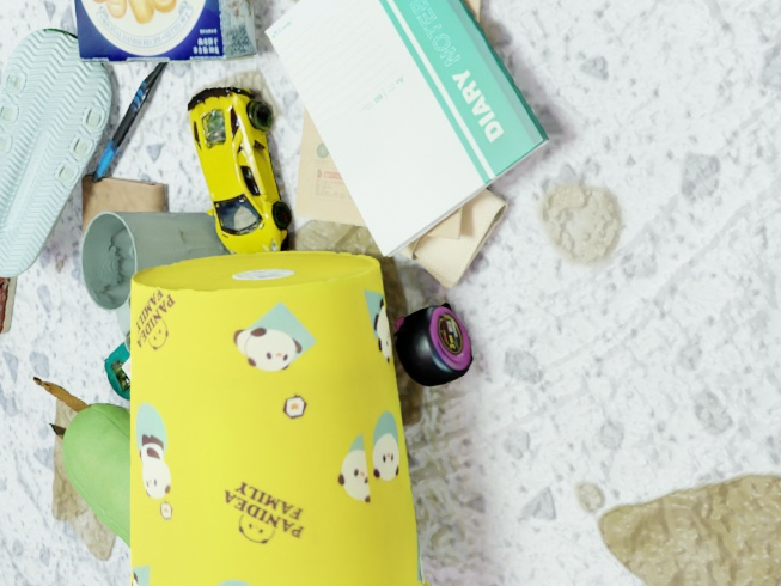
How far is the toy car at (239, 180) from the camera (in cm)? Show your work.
Edge pixels: (224, 86), (257, 252)
Real size: about 14.1 cm
Apparent size = sqrt((257 - 224)^2 + (252 - 86)^2) = 169 px
Focal length: about 1100 px
Distance from the camera = focal length * real size / apparent size = 1100 * 14.1 / 169 = 91.8 cm
